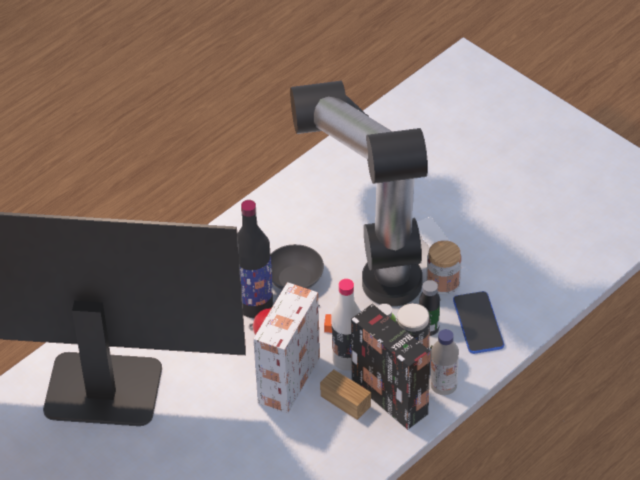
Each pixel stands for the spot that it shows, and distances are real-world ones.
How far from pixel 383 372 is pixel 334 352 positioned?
16.6 centimetres

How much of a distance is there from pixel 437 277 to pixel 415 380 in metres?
0.350

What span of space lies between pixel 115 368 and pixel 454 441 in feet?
3.236

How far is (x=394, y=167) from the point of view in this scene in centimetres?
390.3

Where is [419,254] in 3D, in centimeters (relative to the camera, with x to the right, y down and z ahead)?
(20.1, 2.9, 414.9)

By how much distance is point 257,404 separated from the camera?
4.074 metres

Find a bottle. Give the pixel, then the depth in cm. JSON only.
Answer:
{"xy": [254, 263], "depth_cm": 409.6}

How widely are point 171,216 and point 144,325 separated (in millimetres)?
1345

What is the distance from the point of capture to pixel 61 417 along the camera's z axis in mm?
4049

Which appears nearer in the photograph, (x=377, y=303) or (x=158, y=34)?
(x=377, y=303)

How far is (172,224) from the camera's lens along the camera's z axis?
3.712 m

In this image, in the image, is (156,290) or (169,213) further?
(169,213)

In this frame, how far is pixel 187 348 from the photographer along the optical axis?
3.972 metres

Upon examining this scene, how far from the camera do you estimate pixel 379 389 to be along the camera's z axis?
4025mm

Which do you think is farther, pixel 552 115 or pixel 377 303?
pixel 552 115

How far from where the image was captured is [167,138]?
544.7cm

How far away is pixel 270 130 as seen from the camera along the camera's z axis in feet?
17.914

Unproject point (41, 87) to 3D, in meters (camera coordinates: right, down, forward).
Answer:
(-0.758, -0.415, 5.588)
